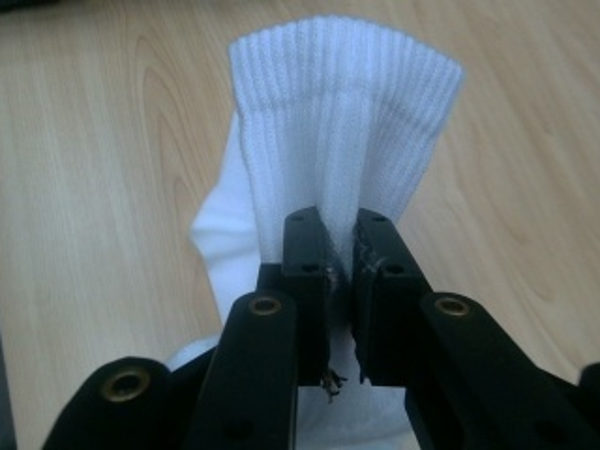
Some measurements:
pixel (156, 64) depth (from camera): 29.9 cm
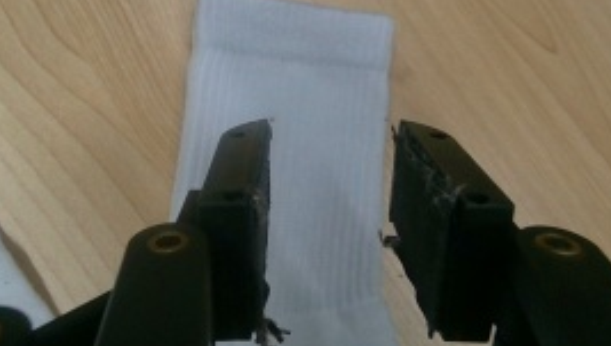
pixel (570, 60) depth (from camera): 20.3 cm
